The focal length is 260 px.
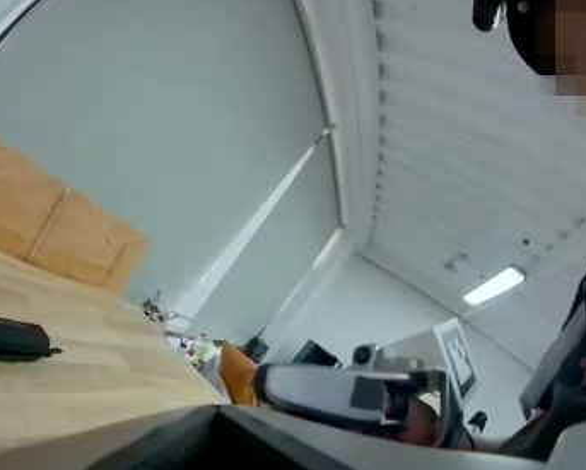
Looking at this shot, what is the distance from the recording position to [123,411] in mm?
322

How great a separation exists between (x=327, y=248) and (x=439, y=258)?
149.9cm

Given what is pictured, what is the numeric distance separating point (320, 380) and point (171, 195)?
1.262 meters

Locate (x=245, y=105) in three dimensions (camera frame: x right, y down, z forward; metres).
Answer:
(-0.236, -0.739, 1.403)

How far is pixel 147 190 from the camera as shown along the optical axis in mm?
1058

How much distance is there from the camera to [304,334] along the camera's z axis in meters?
3.572

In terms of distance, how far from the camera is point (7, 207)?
1.344 feet

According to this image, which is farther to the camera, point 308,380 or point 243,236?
point 243,236

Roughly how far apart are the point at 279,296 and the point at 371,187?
1698mm

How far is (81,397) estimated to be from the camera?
0.269 m

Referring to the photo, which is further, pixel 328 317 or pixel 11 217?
pixel 328 317

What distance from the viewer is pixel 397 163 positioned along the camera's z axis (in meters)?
2.711

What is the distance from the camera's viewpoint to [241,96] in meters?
1.356

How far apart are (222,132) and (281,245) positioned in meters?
1.293

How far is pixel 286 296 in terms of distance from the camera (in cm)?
311.8

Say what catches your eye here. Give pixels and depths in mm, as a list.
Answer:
- case (2,337): 188 mm

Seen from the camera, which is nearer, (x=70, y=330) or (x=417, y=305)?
(x=70, y=330)

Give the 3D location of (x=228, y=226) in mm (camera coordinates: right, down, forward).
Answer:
(-427, -64, 1697)
